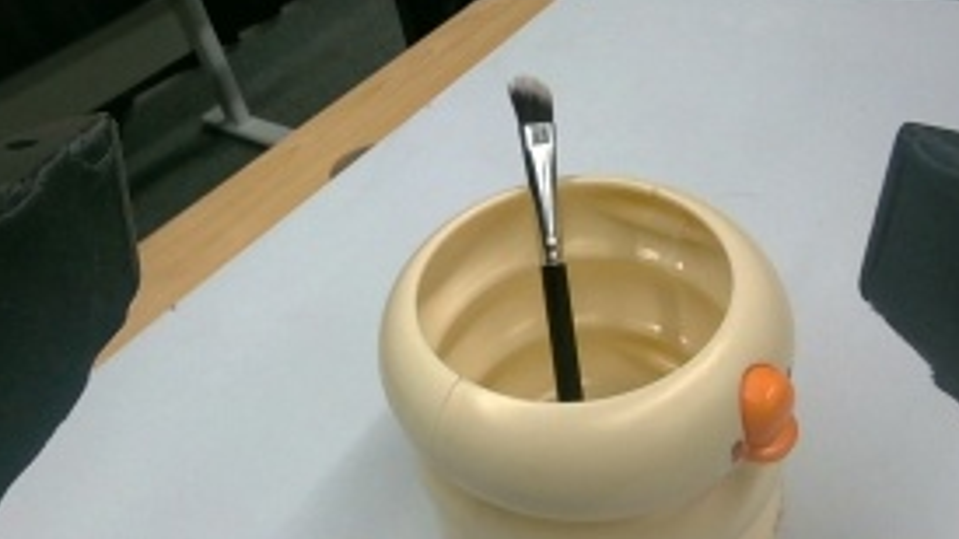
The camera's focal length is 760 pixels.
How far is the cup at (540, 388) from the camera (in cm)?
17.0
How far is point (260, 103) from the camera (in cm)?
205.6
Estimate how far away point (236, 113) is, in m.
1.89
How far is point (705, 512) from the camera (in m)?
0.17
